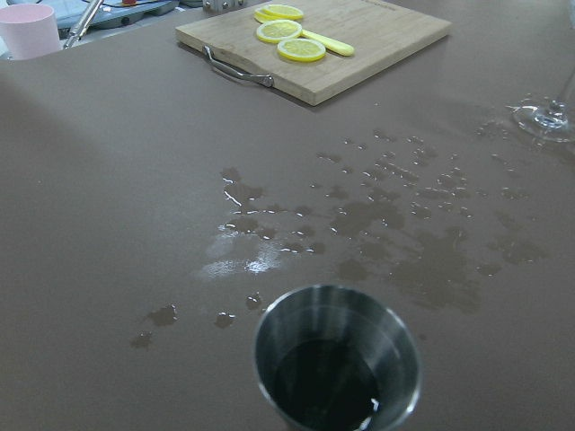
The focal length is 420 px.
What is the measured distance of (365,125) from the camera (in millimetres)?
427

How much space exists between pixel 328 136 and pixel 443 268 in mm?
177

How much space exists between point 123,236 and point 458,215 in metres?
0.257

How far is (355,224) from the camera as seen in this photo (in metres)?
0.321

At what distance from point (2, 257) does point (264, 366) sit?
0.207 meters

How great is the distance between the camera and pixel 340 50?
50.2cm

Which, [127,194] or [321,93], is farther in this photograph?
[321,93]

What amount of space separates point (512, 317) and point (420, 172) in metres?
0.151

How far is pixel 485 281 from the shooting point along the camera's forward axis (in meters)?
0.288

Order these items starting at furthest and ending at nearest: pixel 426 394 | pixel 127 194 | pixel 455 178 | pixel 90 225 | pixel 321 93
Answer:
pixel 321 93 > pixel 455 178 > pixel 127 194 > pixel 90 225 > pixel 426 394

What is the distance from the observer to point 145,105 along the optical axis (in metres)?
0.430

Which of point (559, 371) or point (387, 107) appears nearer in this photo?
point (559, 371)

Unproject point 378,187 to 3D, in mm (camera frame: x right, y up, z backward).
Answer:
(77, 26, -356)

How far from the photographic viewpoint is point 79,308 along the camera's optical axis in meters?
0.255

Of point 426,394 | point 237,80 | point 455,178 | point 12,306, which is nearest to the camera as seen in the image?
point 426,394

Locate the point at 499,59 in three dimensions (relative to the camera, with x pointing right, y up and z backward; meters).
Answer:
(0.290, 0.217, -0.570)

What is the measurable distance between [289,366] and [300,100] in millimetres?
324

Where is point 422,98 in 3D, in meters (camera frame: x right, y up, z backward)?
(0.153, 0.136, -0.476)

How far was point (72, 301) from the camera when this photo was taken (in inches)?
10.15

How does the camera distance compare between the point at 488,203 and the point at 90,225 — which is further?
the point at 488,203

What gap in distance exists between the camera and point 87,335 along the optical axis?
0.242 m

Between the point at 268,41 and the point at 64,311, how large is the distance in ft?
1.306

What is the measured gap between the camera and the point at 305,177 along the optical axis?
360 mm
